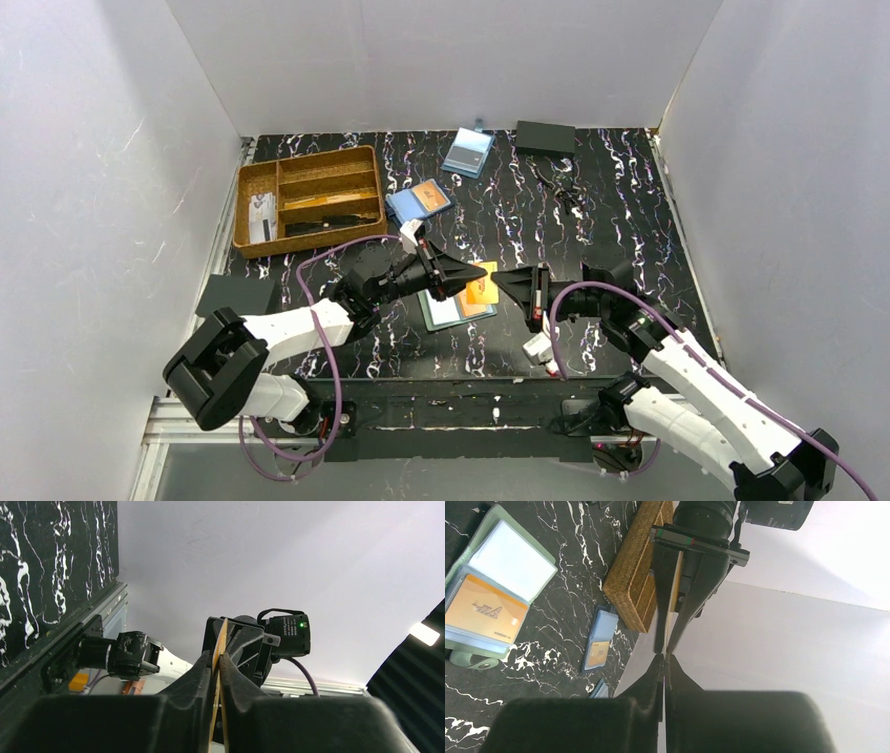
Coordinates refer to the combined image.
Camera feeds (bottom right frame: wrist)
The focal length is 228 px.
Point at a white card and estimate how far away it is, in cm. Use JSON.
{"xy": [513, 558], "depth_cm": 26.6}
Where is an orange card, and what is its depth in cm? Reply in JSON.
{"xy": [484, 608], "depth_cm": 25.1}
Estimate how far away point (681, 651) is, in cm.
81.2
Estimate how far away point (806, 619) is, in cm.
85.1
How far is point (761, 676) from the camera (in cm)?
74.9
